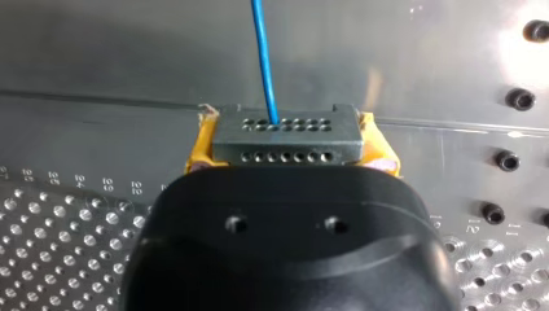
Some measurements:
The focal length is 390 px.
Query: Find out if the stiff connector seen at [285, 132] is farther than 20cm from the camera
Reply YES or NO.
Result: NO
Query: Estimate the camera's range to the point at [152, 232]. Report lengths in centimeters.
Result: 7.0cm
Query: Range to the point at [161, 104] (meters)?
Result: 0.223m
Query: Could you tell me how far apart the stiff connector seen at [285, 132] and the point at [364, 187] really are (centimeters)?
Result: 4.4cm
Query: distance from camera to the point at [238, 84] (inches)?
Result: 8.2in
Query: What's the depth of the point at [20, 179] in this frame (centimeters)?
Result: 26.4cm
